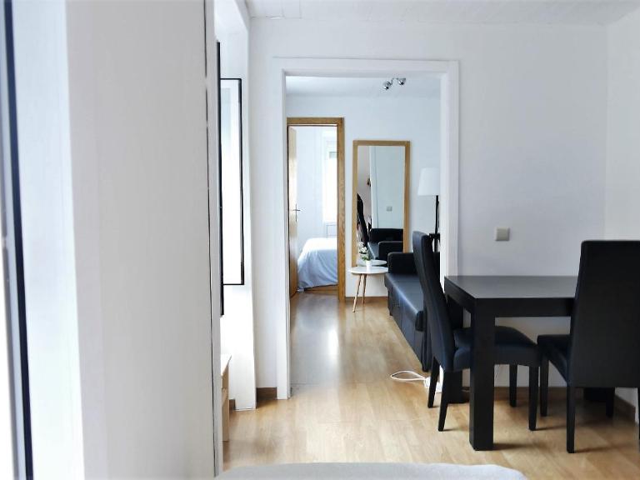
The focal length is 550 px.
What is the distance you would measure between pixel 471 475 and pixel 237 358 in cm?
252

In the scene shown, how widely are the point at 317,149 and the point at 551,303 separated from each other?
6637 mm

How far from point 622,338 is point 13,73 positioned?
9.06ft

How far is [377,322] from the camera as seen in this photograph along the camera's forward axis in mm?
5708

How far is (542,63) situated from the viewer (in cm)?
347

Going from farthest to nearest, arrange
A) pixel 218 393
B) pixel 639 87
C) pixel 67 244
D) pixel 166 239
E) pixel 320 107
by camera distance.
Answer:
pixel 320 107
pixel 639 87
pixel 218 393
pixel 166 239
pixel 67 244

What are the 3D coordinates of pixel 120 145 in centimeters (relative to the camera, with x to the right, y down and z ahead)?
(-28, -13, 79)

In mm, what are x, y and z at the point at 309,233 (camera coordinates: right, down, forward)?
(-163, -103, 9018)

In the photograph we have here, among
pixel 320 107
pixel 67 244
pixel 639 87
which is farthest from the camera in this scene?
pixel 320 107

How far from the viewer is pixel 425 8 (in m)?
3.19

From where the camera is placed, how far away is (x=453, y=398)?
11.2 ft

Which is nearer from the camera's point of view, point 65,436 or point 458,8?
point 65,436

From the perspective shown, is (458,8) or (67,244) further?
(458,8)

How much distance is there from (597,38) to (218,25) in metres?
2.39

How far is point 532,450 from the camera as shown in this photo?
2721 millimetres

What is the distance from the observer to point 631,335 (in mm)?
2587

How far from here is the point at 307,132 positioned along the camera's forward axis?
29.3ft

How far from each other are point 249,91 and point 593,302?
7.45 ft

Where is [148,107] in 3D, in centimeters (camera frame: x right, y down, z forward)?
(-28, -22, 92)

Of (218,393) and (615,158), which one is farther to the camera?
(615,158)

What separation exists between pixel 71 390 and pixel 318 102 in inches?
246

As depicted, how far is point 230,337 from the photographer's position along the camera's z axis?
336 centimetres

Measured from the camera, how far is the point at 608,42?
3425mm
